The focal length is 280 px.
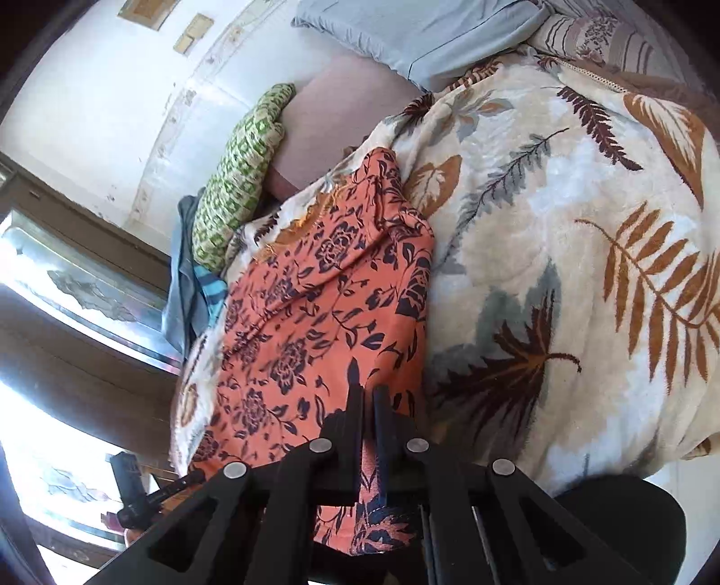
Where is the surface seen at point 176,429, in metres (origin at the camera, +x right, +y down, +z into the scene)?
(-0.576, 0.342, 0.649)

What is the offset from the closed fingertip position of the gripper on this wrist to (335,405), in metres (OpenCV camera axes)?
(-0.031, 0.053, 0.140)

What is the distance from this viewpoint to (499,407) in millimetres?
171

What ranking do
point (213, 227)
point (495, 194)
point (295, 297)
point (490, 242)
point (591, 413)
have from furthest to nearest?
point (213, 227) → point (295, 297) → point (495, 194) → point (490, 242) → point (591, 413)

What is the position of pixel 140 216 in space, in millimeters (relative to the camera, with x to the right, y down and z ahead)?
(-1227, -551, 1065)

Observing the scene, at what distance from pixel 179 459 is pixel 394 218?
80.4 cm

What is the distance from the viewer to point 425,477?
67 mm

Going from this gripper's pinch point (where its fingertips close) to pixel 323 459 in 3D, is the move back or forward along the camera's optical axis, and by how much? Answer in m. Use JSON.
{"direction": "back", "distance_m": 0.055}

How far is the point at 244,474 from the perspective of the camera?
6.4cm

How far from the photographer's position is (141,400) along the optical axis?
0.89 m

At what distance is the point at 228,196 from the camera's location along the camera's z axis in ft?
2.14

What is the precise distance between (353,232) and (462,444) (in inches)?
12.03

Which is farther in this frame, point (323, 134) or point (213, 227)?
point (213, 227)

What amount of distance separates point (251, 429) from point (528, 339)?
0.37m

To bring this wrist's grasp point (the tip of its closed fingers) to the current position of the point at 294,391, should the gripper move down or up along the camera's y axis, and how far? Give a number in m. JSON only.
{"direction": "down", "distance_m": 0.053}

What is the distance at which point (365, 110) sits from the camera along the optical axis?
522 millimetres

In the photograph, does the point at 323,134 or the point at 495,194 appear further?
the point at 323,134

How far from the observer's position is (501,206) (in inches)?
9.29

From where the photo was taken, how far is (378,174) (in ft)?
1.22

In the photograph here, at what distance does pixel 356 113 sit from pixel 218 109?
627 mm

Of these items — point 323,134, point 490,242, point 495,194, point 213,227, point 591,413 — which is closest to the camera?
point 591,413

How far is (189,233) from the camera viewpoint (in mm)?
770

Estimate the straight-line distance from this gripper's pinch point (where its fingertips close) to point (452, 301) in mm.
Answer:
113

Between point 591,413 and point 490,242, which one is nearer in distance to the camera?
point 591,413

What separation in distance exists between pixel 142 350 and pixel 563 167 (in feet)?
4.98

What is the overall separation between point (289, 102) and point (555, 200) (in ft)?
2.77

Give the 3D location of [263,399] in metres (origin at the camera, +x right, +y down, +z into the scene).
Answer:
(-0.143, 0.115, 0.359)
